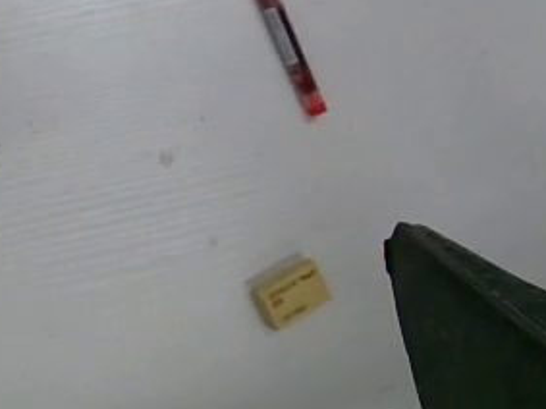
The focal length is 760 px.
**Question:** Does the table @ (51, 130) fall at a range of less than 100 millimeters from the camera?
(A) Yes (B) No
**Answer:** B

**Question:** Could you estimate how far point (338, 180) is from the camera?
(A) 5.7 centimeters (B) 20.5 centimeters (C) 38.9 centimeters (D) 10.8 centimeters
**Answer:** C

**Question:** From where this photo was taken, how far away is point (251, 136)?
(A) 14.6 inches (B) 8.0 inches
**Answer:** A

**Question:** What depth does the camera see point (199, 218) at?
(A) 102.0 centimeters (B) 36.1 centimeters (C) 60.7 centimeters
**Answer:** B

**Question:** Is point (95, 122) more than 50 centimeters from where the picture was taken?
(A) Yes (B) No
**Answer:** B

